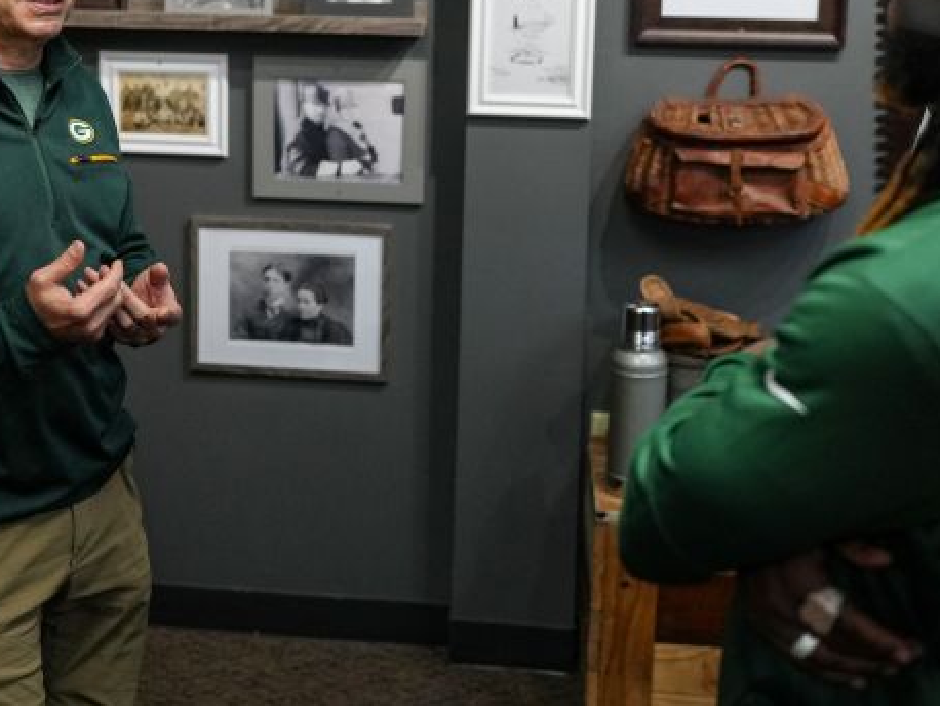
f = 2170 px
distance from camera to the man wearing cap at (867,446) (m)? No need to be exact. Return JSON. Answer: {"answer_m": 1.8}
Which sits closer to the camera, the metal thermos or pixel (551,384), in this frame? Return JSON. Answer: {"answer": "metal thermos"}
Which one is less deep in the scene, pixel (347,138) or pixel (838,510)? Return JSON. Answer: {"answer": "pixel (838,510)"}
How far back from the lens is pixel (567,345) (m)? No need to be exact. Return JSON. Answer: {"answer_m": 4.4}
